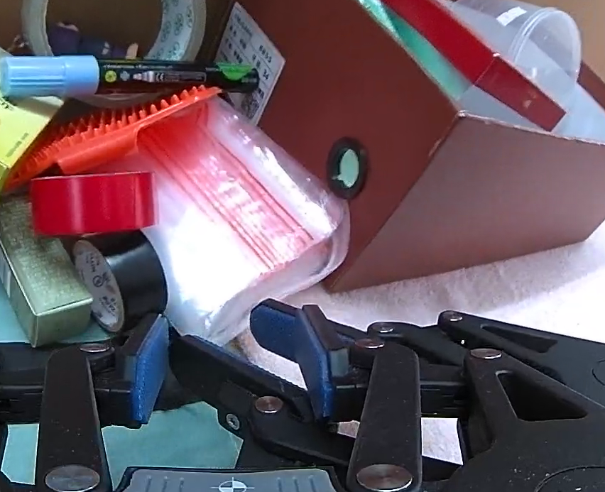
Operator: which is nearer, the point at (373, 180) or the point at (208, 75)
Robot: It looks like the point at (373, 180) is nearer.
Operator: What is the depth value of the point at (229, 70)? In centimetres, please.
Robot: About 26.4 centimeters from the camera.
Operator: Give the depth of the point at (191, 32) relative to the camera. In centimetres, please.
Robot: About 27.0 centimeters.
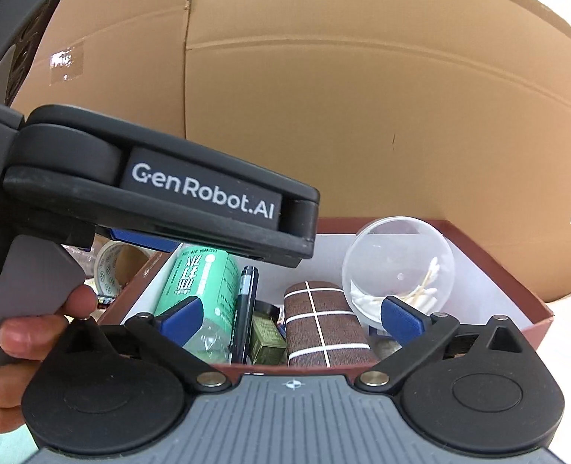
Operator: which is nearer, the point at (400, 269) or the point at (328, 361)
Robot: It looks like the point at (328, 361) is nearer.
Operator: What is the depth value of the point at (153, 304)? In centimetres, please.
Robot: About 19.1 centimeters from the camera.
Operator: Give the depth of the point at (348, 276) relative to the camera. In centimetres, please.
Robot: About 21.4 centimeters.
